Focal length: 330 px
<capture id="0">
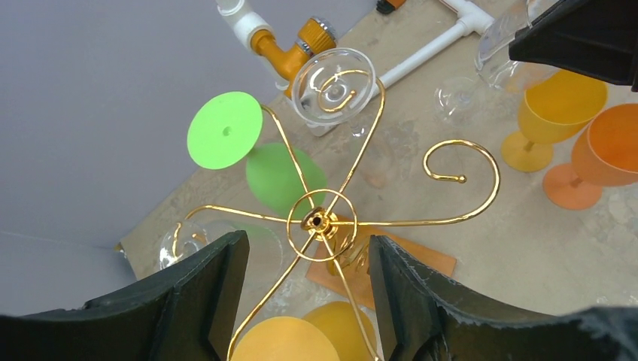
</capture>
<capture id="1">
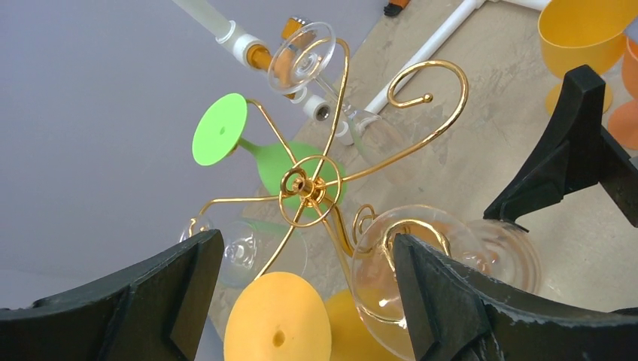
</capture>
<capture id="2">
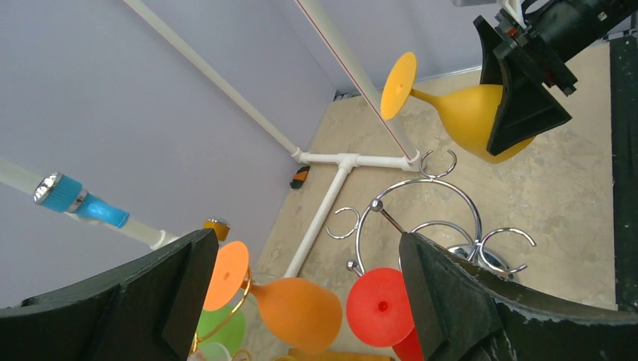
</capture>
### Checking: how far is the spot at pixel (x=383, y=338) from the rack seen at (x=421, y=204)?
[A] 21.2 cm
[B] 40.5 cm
B

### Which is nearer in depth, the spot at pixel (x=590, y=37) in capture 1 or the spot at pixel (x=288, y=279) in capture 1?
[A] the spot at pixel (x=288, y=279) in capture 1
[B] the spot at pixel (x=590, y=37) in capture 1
A

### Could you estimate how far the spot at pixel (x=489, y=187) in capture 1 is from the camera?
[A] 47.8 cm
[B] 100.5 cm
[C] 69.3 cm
A

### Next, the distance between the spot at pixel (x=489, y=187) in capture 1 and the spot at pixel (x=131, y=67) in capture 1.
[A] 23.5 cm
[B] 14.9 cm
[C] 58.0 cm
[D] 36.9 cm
C

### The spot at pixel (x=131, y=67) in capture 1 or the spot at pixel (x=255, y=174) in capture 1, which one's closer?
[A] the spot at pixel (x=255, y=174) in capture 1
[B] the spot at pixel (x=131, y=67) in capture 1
B

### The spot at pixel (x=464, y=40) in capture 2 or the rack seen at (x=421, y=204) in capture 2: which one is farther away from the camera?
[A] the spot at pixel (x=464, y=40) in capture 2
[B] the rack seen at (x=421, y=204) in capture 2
A

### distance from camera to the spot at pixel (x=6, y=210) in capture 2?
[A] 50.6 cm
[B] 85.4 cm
A

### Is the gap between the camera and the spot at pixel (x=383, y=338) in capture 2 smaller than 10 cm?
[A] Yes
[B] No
B

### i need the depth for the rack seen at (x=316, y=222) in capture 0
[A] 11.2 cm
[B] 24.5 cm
B

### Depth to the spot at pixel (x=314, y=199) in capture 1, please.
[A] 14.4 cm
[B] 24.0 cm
B

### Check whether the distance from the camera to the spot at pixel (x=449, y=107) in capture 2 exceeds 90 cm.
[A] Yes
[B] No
B

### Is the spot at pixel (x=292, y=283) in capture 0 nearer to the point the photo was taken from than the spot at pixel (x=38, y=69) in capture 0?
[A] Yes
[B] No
B

